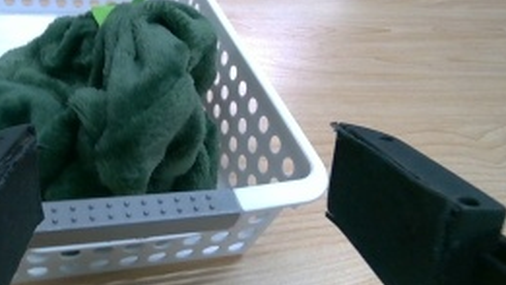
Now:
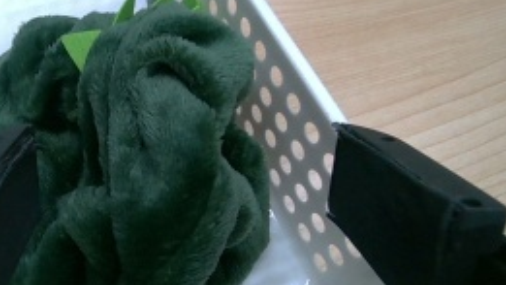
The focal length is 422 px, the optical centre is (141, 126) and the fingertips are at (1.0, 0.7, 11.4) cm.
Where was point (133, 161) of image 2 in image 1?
[128, 61]
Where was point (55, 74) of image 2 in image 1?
[81, 29]
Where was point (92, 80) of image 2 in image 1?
[108, 27]
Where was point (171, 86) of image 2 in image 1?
[162, 28]
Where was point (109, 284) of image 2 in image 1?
[96, 139]
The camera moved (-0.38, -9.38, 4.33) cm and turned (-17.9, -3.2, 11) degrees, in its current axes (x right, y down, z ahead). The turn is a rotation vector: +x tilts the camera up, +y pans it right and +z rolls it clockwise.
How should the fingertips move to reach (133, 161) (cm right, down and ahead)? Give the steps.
Match in image 1: (128, 61)
Lens distortion: small
With the camera's turn undone = (128, 61) rotated by (17.9, 3.2, -11) degrees = (124, -83)
Parallax in y = -83 - 161 = -244 px
Pixels from centre = -83 - 126 = -209 px
Depth = (focal length * move down - pixels from centre * move ahead) / parallax = (422 * (-9.38) - (-209) * 4.33) / (-244) = (-3958.36 - (-904.97)) / (-244) = -3053.39 / (-244) = 12.5 cm
Right of the camera = (x - centre x) * depth / focal length = (133 - 141) * 12.5 / 422 = -0.2 cm
Down from the camera = (y - centre y) * depth / focal length = (161 - 126) * 12.5 / 422 = 1.0 cm
From the fingertips = (right, down, depth) - fingertips = (-0.2, 1.0, 12.5) - (1.0, 0.7, 11.4) = (-1.2, 0.3, 1.1) cm
Would closing now pinch that exact spot? maybe
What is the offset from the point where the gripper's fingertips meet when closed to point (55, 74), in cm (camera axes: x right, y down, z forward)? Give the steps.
Match in image 1: (81, 29)
Lens distortion: small
With the camera's turn undone = (81, 29) rotated by (17.9, 3.2, -11) degrees = (66, -110)
Parallax in y = -110 - 74 = -184 px
Pixels from centre = -110 - 126 = -236 px
Depth = (focal length * move down - pixels from centre * move ahead) / parallax = (422 * (-9.38) - (-236) * 4.33) / (-184) = (-3958.36 - (-1021.88)) / (-184) = -2936.48 / (-184) = 16.0 cm
Right of the camera = (x - centre x) * depth / focal length = (55 - 141) * 16.0 / 422 = -3.3 cm
Down from the camera = (y - centre y) * depth / focal length = (74 - 126) * 16.0 / 422 = -2.0 cm
From the fingertips = (right, down, depth) - fingertips = (-3.3, -2.0, 16.0) - (1.0, 0.7, 11.4) = (-4.3, -2.7, 4.6) cm
Would closing now pinch that exact spot? no
